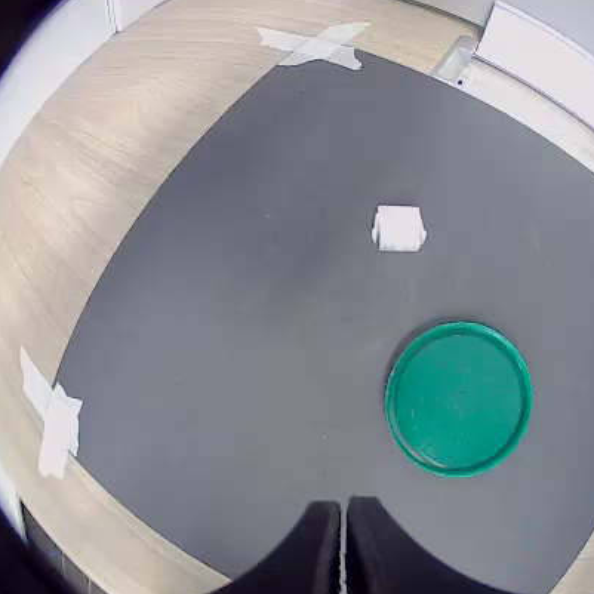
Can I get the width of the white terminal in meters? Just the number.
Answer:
0.031
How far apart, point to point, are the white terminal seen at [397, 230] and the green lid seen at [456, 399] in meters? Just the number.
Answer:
0.100
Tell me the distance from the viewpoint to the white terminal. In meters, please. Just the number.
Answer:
0.238
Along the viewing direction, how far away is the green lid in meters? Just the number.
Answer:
0.217
